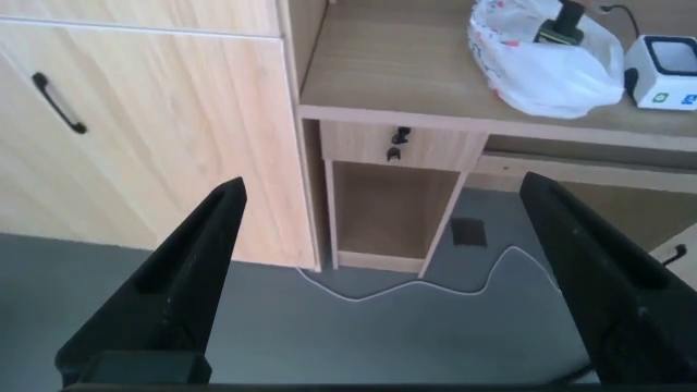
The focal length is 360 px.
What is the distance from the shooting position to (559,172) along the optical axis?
0.677 meters

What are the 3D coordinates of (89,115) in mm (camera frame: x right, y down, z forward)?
(-472, -161, 653)

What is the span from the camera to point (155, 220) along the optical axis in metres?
0.924

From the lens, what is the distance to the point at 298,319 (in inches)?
41.89

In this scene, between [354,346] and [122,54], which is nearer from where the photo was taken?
[122,54]

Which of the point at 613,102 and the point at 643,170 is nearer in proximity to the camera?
the point at 613,102

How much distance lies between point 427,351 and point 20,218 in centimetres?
120.1

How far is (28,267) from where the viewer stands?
1.096 m

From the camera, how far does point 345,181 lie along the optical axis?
46.24 inches

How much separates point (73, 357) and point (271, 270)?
3.638 ft

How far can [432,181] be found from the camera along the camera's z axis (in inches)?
39.04

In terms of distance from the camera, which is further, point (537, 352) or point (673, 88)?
point (537, 352)

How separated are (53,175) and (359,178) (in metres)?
0.804

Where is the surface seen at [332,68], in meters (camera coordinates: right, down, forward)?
(-0.029, -0.242, 0.640)

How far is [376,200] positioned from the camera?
45.31 inches

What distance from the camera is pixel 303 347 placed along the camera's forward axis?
1.021 m

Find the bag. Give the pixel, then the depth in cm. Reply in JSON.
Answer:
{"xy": [545, 60], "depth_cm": 53.5}

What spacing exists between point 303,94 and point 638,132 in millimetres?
540
